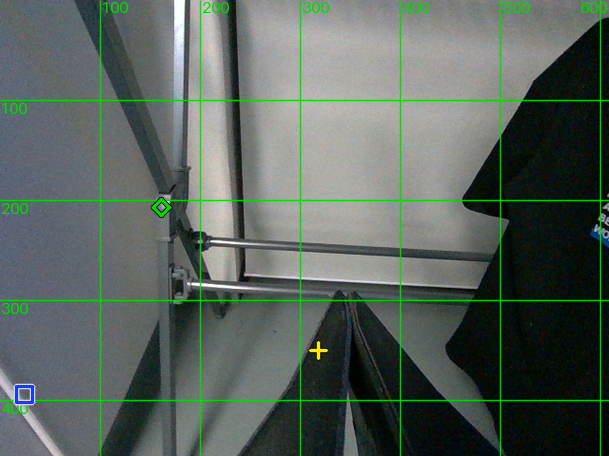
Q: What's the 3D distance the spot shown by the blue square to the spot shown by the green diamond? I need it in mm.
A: 422 mm
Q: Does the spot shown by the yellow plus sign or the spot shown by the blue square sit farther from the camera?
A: The spot shown by the blue square
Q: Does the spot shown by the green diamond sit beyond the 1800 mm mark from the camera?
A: No
